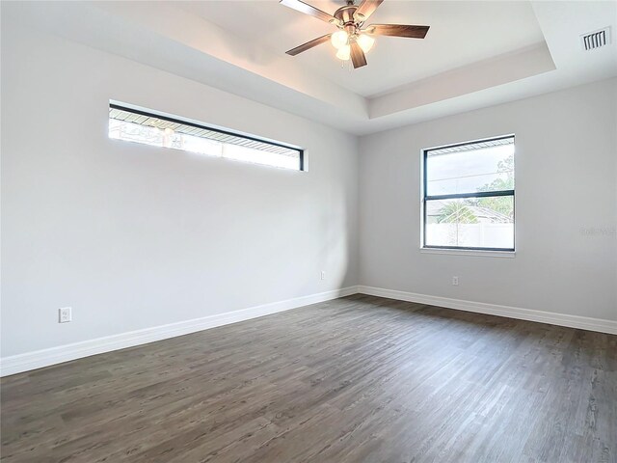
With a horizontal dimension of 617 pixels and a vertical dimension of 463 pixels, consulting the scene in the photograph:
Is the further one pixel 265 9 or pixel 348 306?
pixel 348 306

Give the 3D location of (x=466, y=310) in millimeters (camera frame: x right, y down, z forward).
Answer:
(2167, 1080, 4543)

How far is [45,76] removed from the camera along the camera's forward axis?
2.71 metres

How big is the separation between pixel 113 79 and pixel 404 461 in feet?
12.0

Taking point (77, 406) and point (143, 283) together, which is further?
point (143, 283)

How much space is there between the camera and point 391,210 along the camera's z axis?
17.5 ft

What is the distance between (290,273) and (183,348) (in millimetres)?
1874

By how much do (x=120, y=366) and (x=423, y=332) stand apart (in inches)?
114

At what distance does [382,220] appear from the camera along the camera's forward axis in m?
5.47

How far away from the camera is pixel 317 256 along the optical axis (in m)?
5.04

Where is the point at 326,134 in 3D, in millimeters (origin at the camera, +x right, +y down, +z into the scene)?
(280, -1522, 5191)

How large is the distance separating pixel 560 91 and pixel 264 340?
437cm

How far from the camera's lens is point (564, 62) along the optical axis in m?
3.22

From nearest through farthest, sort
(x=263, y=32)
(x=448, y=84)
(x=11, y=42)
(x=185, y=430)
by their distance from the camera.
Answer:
(x=185, y=430)
(x=11, y=42)
(x=263, y=32)
(x=448, y=84)

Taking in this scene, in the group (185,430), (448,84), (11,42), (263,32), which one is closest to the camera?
(185,430)

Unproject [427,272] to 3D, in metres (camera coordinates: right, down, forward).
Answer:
(1.78, 0.61, 4.95)

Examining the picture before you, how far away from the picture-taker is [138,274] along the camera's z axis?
10.5 feet

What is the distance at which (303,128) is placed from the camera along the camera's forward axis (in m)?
4.80

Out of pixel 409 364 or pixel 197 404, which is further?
pixel 409 364

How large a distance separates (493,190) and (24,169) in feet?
16.5

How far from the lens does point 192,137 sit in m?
3.70

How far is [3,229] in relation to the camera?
2514 millimetres

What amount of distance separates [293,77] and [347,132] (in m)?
1.93
